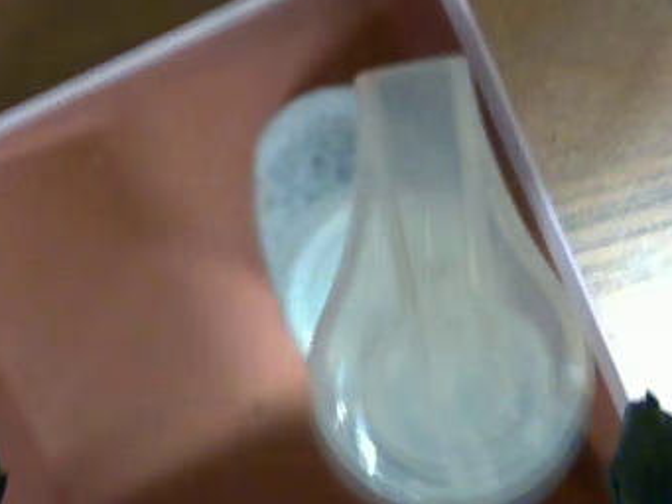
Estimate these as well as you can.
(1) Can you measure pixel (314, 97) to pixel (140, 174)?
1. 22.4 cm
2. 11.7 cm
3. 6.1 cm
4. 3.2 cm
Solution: 2.
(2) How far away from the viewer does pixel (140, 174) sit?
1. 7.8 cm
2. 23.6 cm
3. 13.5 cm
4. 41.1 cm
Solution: 2.
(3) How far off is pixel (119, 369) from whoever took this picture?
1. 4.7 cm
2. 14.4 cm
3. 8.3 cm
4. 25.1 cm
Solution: 4.
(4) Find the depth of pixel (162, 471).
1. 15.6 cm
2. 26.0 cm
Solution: 2.
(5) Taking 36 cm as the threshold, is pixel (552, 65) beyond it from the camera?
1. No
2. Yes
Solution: 1.
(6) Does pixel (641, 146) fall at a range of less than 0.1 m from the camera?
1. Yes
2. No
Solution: 2.
